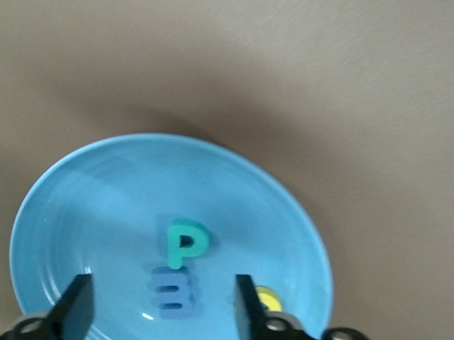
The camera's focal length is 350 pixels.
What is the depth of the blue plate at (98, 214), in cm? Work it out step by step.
True size: about 18.7 cm
Edge pixels: (10, 250), (325, 250)
Apparent size = 325 - 10 = 315 px
Distance = focal length * true size / apparent size = 350 * 18.7 / 315 = 20.8 cm
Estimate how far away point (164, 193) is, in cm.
21.0
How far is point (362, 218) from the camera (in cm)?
20.3
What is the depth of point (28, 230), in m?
0.214
